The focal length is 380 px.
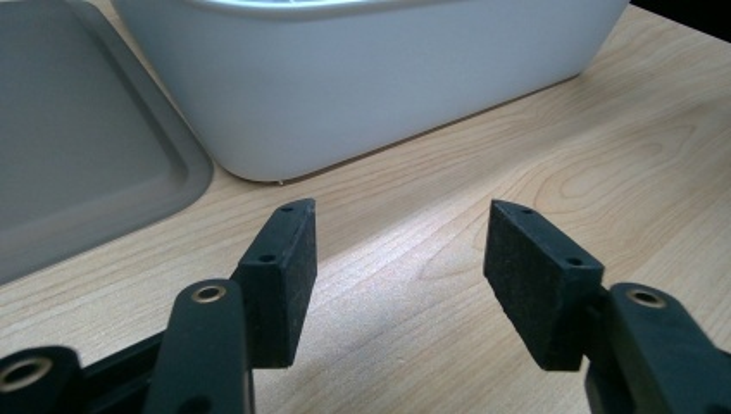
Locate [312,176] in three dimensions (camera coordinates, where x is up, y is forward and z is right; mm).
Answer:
(15, 178, -25)

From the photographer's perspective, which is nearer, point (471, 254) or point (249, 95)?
point (249, 95)

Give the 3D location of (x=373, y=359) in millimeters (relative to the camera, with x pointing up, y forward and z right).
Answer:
(-50, 124, 2)

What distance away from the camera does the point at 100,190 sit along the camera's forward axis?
0.156 m

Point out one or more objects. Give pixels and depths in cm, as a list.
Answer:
- grey lid (78, 147): 17.1 cm
- tabletop (518, 156): 21.1 cm

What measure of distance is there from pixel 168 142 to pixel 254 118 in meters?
0.068

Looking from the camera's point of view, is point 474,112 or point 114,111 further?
point 474,112

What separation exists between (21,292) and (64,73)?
14.2cm

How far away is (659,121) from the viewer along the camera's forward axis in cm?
26.0

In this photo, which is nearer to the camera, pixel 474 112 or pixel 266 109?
pixel 266 109

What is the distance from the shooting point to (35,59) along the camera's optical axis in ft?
0.692

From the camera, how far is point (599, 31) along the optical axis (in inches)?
9.99

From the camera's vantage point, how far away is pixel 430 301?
141 mm

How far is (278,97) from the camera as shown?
0.443 ft

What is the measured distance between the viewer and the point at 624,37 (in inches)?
14.53

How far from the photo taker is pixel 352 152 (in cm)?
18.1

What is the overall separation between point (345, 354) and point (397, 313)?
24 millimetres

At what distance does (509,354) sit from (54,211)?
181 mm
